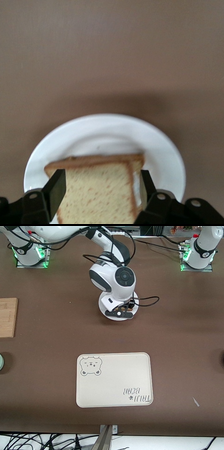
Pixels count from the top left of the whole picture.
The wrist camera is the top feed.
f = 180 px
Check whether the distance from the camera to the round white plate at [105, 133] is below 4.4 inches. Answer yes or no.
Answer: no
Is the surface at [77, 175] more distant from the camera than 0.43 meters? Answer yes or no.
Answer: no
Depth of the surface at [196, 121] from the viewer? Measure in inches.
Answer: 10.5 inches
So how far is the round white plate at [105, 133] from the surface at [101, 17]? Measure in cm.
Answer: 15.0 centimeters
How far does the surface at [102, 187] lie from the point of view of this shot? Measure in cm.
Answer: 25.0 centimeters
